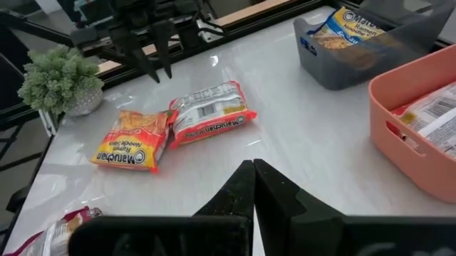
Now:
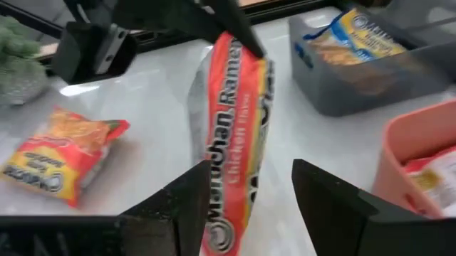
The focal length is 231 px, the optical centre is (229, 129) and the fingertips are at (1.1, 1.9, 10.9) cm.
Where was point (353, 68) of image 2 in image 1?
[347, 51]
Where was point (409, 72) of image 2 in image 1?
[391, 48]
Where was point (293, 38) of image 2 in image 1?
[298, 35]
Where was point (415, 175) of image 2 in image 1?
[399, 117]
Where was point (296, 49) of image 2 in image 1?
[301, 43]
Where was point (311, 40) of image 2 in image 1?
[313, 35]
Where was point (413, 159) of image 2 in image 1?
[397, 107]
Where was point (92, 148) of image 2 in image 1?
[159, 131]
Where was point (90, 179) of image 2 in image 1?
[160, 153]
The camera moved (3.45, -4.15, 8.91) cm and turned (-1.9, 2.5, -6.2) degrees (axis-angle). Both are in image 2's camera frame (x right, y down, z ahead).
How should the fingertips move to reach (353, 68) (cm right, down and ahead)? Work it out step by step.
Same point in image 1: (347, 51)
Lens distortion: small, but there's too little parallax to triangulate reliably
Depth by eye: about 23.2 cm
Right of the camera: about 12.6 cm
Down from the camera: about -6.2 cm
Offset = (right, down, depth) - fingertips = (12.6, -6.2, 23.2) - (1.1, 1.9, 10.9) = (11.5, -8.1, 12.3) cm
Would the fingertips close on that exact spot? no
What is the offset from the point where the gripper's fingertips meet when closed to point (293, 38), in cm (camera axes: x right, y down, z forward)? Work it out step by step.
Same point in image 1: (298, 35)
Lens distortion: small
Corrected for the turn = (298, 35) rotated by (1.9, -2.5, 6.2) degrees = (298, 35)
Shift in x = 298 - 293 = 5 px, too small to triangulate
Depth by eye: about 30.5 cm
Right of the camera = (x - centre x) * depth / focal length = (293 - 229) * 30.5 / 231 = 8.5 cm
Down from the camera = (y - centre y) * depth / focal length = (38 - 129) * 30.5 / 231 = -12.0 cm
Offset = (right, down, depth) - fingertips = (8.5, -12.0, 30.5) - (1.1, 1.9, 10.9) = (7.4, -13.9, 19.6) cm
Would the fingertips close on that exact spot? no
